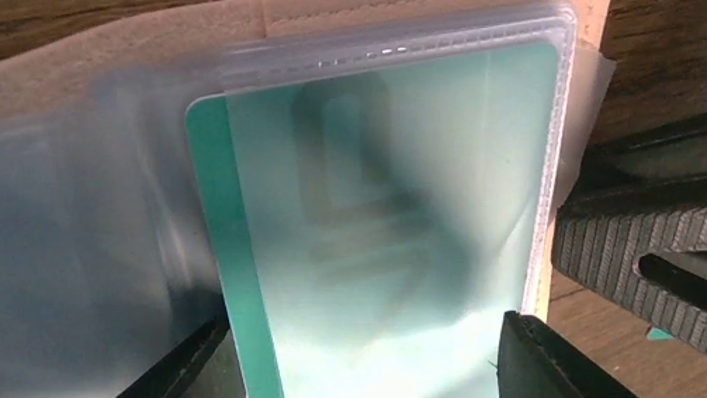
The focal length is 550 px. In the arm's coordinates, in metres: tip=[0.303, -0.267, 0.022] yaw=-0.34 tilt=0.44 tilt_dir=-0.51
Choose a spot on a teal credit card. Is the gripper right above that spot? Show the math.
Teal credit card: pixel (371, 199)
Spot straight below the gripper: (352, 314)
Error right in the picture ≈ 0.005 m
Error up in the picture ≈ 0.024 m
Picture right, in the arm's axes = (cos(yaw), sin(yaw)) = (cos(-0.34), sin(-0.34)) = (0.943, -0.333)
Picture up, in the arm's axes = (-sin(yaw), cos(yaw)) = (0.333, 0.943)
Move = error right × picture right + error up × picture up = 0.005 × (0.943, -0.333) + 0.024 × (0.333, 0.943) = (0.013, 0.021) m
New position = tip + move = (0.303, -0.267) + (0.013, 0.021) = (0.316, -0.246) m
Length of the move = √(0.013² + 0.021²) = 0.025 m
Lined up (within 0.02 m)? 0.025 ≥ 0.02, so no
